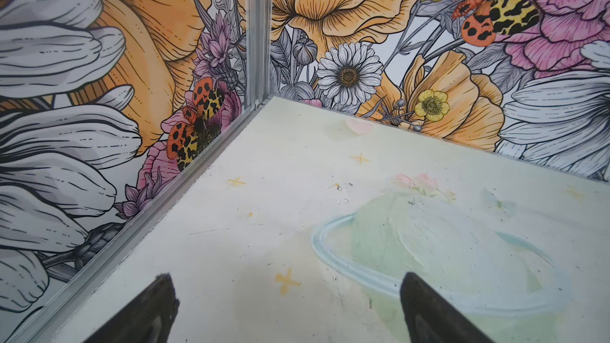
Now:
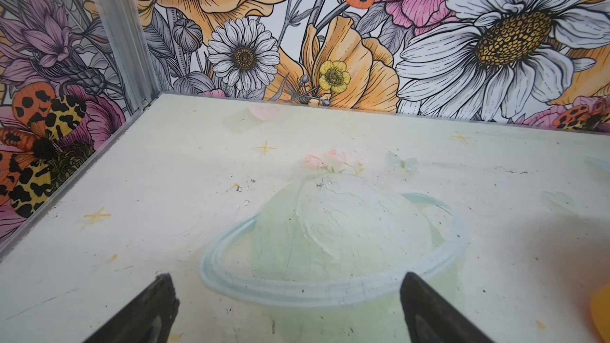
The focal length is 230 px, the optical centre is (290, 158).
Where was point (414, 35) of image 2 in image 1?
[533, 78]
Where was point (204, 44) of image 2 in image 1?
[316, 60]
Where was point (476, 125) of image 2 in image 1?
[596, 184]
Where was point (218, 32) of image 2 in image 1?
[331, 52]
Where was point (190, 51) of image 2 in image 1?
[303, 64]
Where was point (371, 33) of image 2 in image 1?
[482, 70]
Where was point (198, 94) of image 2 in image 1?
[299, 101]
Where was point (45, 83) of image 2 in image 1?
[210, 78]
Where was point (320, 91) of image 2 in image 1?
[413, 116]
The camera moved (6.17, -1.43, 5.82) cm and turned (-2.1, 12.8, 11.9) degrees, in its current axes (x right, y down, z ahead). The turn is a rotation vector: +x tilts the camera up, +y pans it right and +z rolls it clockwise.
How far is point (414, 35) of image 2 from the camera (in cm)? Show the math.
Match in image 1: (533, 78)
Lens distortion: small, but non-square pixels can throw off triangulation
Estimated depth ≈ 38.4 cm
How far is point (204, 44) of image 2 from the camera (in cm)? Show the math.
Match in image 1: (316, 60)
Lens distortion: small, but non-square pixels can throw off triangulation
Estimated depth ≈ 41.6 cm
